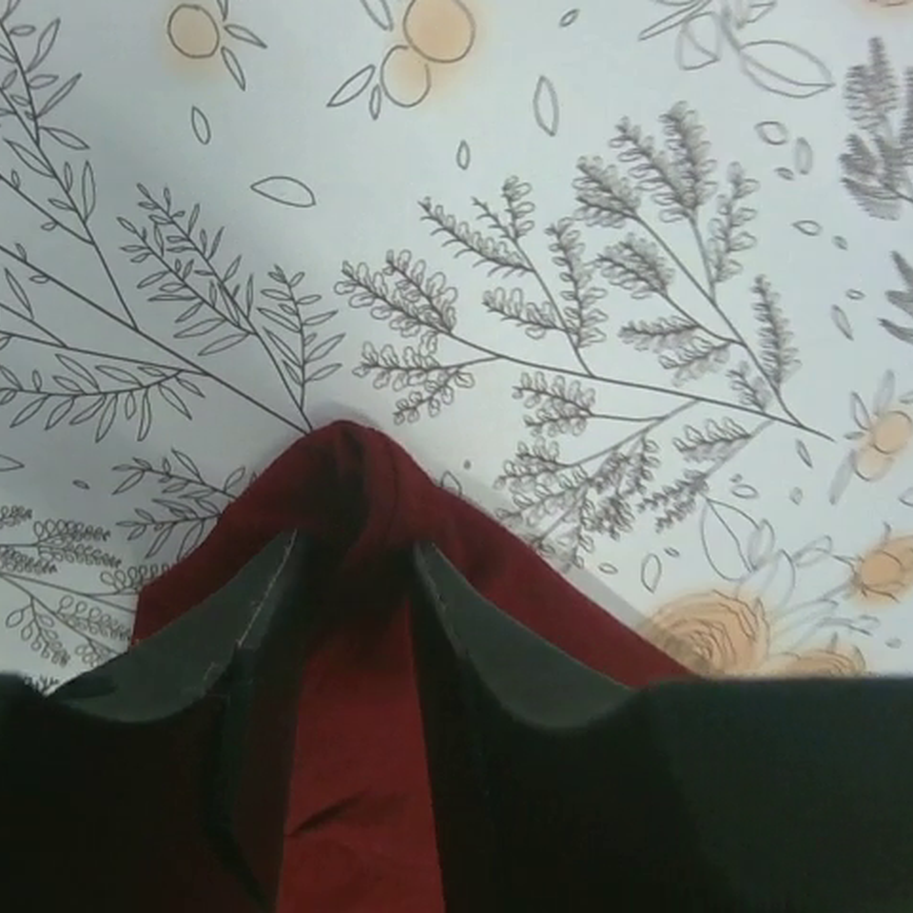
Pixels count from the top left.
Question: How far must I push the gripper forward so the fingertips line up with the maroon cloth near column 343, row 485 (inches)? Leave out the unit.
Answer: 0.4

